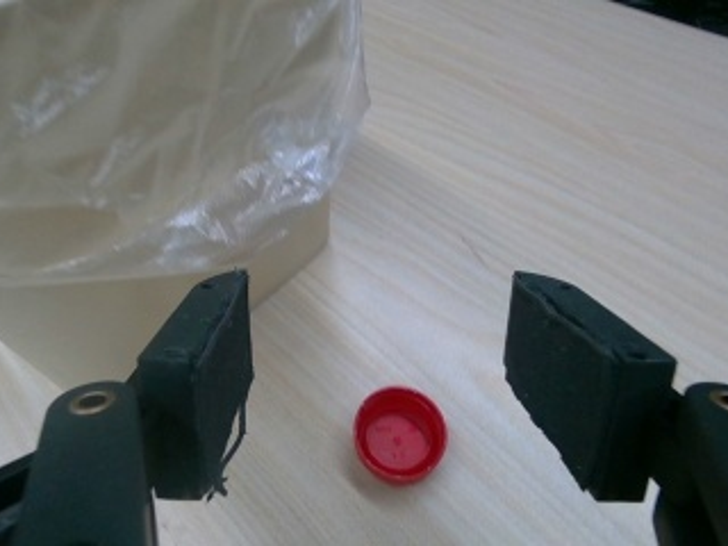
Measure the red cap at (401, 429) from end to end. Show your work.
Actual size ≈ 3.2 cm
Opposite edges: (401, 387), (401, 483)
Apparent size = 483 - 387 = 96 px
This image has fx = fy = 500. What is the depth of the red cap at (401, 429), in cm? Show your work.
Depth = focal length · actual size / apparent size = 500 · 3.2 / 96 = 16.7 cm
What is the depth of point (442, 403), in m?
0.191
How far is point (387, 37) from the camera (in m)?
0.372
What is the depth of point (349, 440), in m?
0.182
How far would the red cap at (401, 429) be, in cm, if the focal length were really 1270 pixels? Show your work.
Depth = focal length · actual size / apparent size = 1270 · 3.2 / 96 = 42.3 cm
